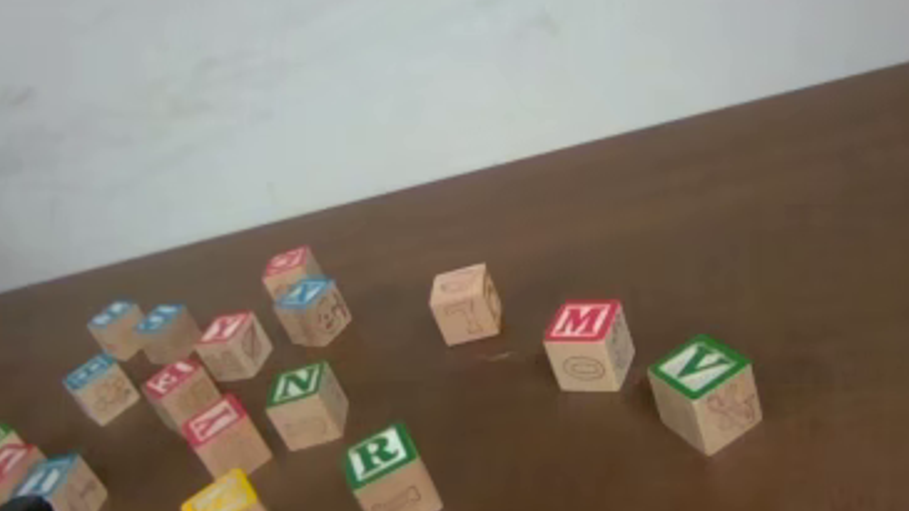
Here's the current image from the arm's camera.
**Would the cube at pixel <584, 340> be narrow enough to fit between fingers spread 0.02 m apart?
a. No
b. Yes**
a. No

**the move from the cube at pixel <584, 340> to the block at pixel <706, 395> in camera left/right, up/down, forward/back?
a. 0.038 m to the right; 0.015 m down; 0.056 m back
b. 0.038 m to the left; 0.015 m down; 0.056 m back**
a. 0.038 m to the right; 0.015 m down; 0.056 m back

